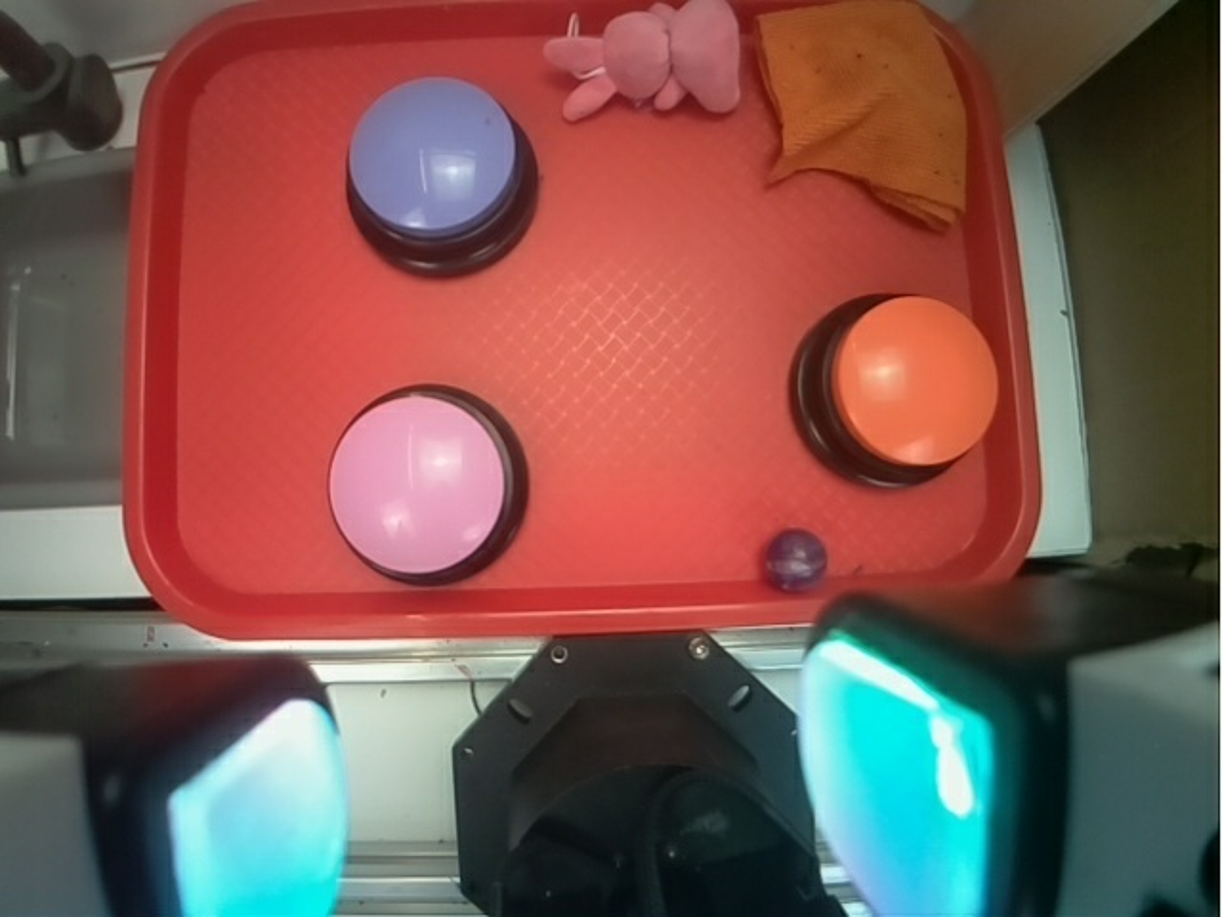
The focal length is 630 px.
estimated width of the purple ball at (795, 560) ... 2.6 centimeters.
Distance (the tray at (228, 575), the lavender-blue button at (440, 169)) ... 19.6 centimeters.
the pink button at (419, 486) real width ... 6.4 centimeters.
